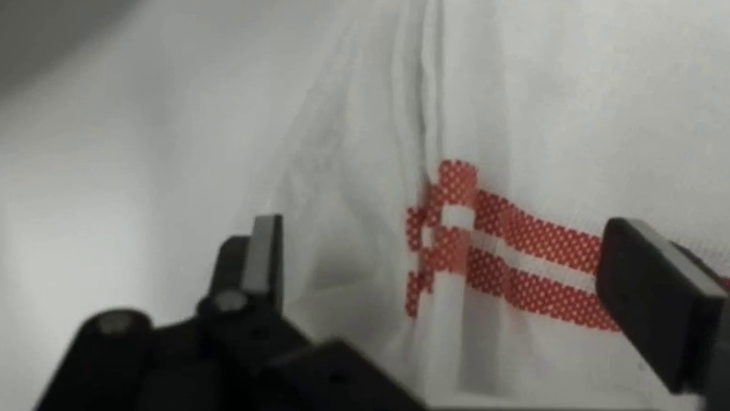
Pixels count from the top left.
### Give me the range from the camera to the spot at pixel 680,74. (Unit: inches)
The spot at pixel 680,74 sits about 7.5 in away.

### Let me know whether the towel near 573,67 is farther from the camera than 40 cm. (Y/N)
N

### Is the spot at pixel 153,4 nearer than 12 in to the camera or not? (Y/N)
Y

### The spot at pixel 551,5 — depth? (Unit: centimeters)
18.9 cm, roughly.

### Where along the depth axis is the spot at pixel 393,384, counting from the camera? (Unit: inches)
3.7 in, roughly.

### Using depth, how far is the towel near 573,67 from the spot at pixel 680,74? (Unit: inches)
Around 1.1 in.

